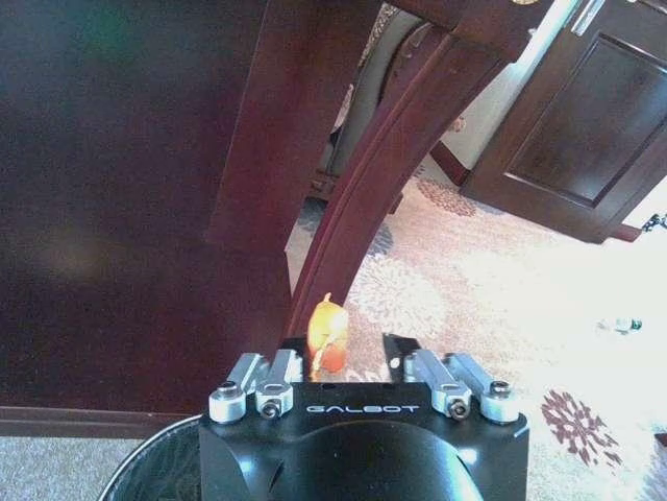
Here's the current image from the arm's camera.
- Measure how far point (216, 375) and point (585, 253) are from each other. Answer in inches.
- 78.3 in
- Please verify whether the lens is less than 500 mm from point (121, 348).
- no
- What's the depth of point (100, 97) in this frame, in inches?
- 26.3 in
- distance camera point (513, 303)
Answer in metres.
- 1.374 m
